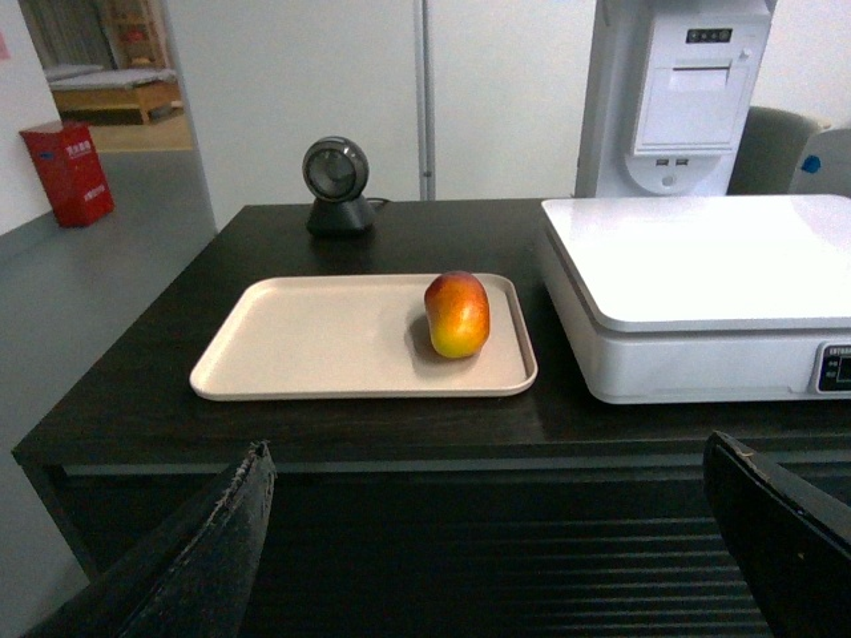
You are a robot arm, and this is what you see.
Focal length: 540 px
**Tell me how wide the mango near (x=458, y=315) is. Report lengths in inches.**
~2.3 inches

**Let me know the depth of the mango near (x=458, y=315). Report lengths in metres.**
~0.471 metres

